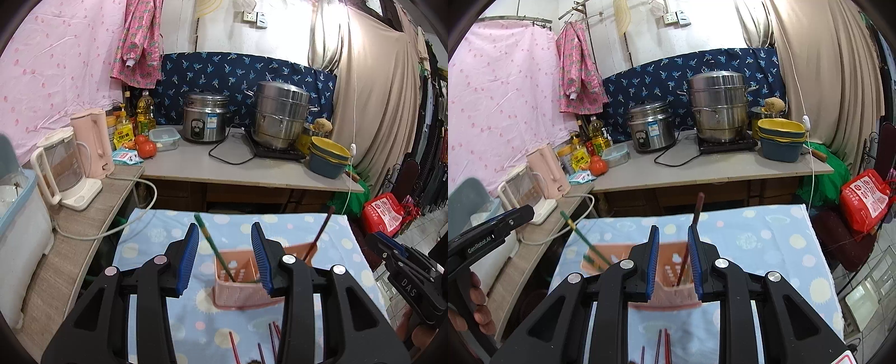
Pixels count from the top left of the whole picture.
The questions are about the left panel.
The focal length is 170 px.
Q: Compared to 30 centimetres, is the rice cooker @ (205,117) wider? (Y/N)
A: N
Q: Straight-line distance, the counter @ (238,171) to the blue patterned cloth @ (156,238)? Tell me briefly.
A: Approximately 41.7 centimetres.
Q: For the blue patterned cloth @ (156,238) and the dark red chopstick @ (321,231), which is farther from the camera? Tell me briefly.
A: The blue patterned cloth lies farther out.
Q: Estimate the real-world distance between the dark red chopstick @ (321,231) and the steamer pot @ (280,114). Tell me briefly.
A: Straight line: 60.4 centimetres.
